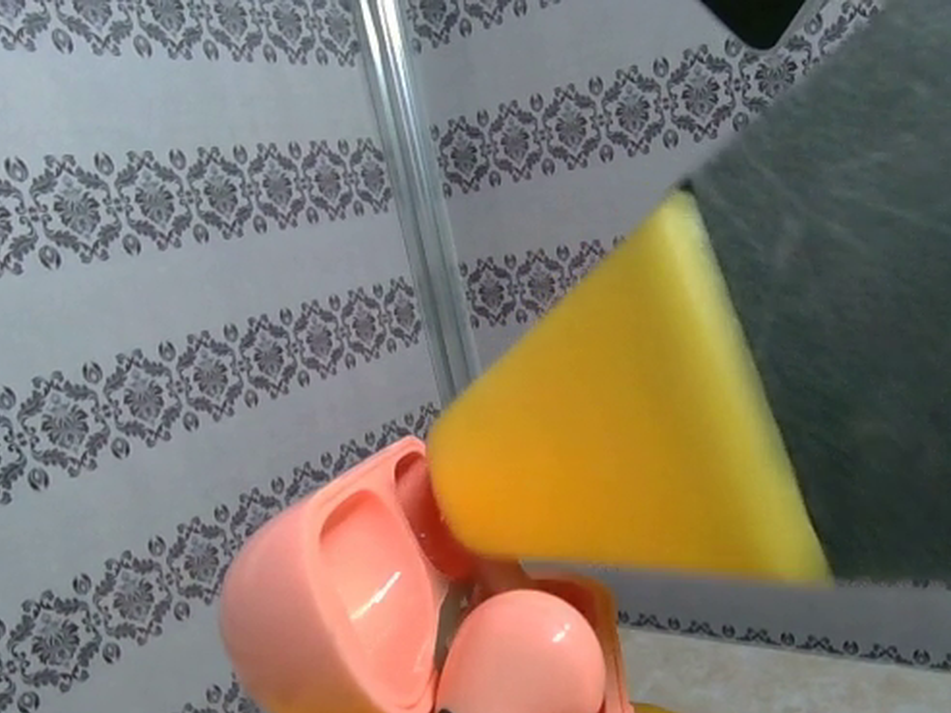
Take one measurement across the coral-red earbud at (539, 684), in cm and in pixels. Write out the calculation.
True span ~ 1.4 cm
Edges: (439, 684), (604, 684)
Span in the image = 604 - 439 = 165 px
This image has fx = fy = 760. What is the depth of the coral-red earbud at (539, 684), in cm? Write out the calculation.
Depth = focal length * true span / span in the image = 760 * 1.4 / 165 = 6.4 cm
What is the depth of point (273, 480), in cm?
65.2
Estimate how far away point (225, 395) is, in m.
0.612
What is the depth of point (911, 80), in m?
0.062
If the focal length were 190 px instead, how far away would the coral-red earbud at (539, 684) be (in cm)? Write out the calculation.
Depth = focal length * true span / span in the image = 190 * 1.4 / 165 = 1.6 cm
